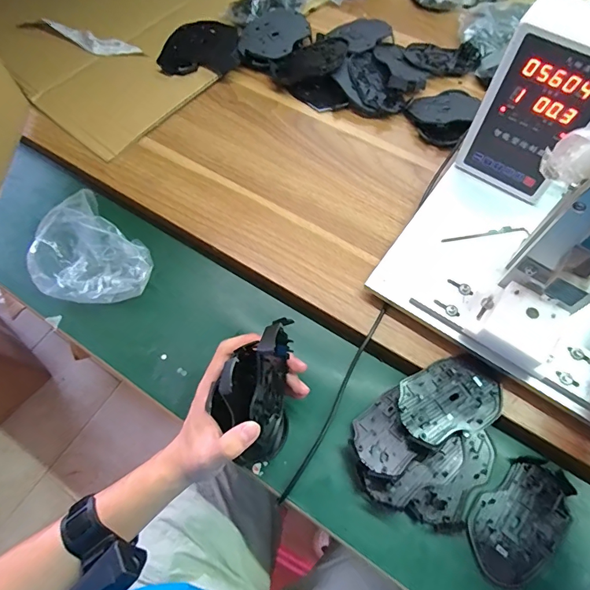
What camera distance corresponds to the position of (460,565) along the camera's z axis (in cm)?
39.1

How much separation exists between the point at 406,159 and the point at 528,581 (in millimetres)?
489

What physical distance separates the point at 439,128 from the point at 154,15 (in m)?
0.510

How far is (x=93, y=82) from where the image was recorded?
0.627 meters

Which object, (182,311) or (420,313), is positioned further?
(182,311)

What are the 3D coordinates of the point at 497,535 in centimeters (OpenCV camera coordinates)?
(19.1, 22.7, 39.3)

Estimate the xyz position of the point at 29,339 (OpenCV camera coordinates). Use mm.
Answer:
(-816, 136, 1277)

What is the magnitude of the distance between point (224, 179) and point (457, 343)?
1.167 ft

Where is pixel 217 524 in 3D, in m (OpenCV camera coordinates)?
(-0.100, 0.295, 0.536)

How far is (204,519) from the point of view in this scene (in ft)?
1.742

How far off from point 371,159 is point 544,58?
8.99 inches

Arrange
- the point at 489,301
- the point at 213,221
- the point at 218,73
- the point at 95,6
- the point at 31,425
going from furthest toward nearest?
the point at 31,425, the point at 95,6, the point at 218,73, the point at 213,221, the point at 489,301

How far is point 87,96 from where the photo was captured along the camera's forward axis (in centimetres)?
61.5

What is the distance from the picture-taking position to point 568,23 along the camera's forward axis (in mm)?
362

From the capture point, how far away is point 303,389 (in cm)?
40.2

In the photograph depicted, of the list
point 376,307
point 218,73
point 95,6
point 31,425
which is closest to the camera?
point 376,307

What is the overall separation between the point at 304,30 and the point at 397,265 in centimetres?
44.1

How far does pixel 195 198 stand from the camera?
54.2 centimetres

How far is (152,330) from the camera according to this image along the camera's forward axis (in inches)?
19.48

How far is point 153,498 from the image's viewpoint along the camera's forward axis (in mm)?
390

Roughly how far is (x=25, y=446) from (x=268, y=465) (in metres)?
1.060

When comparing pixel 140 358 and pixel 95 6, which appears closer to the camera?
pixel 140 358

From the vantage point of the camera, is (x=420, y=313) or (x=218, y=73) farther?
(x=218, y=73)
